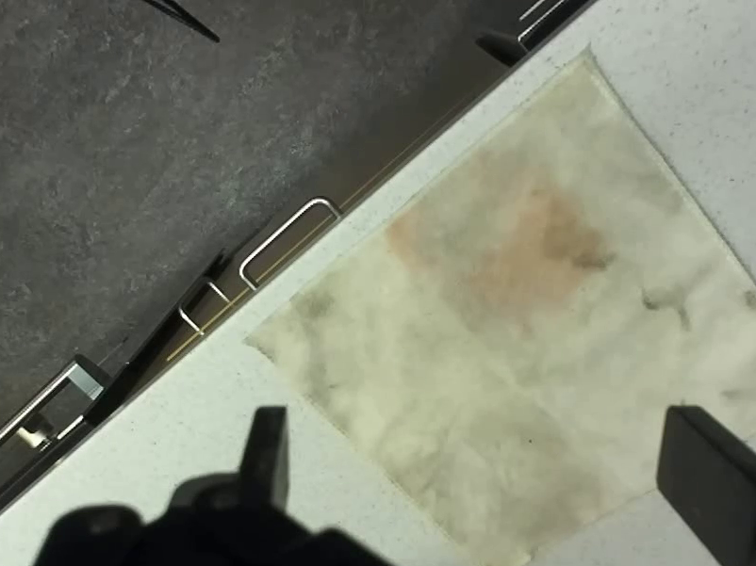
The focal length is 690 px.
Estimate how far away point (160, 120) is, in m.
1.337
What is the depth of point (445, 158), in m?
0.443
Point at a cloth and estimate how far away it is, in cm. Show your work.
Position in the image: (546, 309)
Opposite edges: (379, 462), (709, 223)
Size in the image = √((709 - 379)² + (462 - 223)²) = 407 px
Physical size ≈ 28.7 cm
Depth = focal length · physical size / size in the image = 690 · 28.7 / 407 = 48.7 cm
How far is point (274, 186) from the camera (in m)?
1.375
